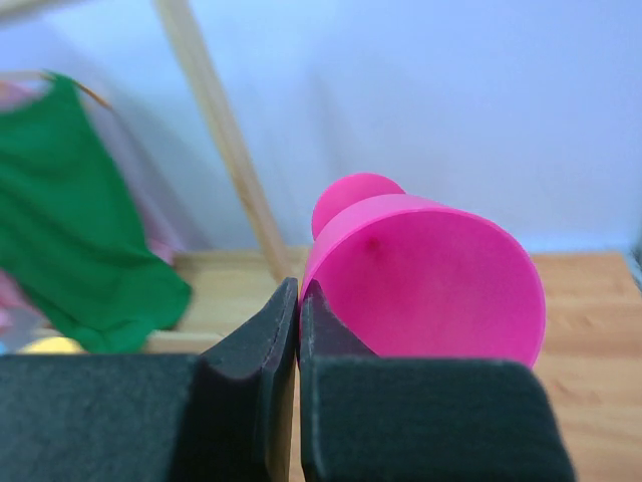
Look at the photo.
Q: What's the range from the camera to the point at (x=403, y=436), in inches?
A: The point at (x=403, y=436) sits about 1.2 in away.
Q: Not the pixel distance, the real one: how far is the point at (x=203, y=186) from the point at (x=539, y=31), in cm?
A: They're about 64.0 cm apart.
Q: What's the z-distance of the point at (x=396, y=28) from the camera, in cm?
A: Approximately 54.7 cm.
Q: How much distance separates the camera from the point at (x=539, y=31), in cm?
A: It's roughly 51.0 cm from the lens.
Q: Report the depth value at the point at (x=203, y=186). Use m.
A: 0.822 m from the camera.
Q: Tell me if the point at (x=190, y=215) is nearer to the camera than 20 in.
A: No
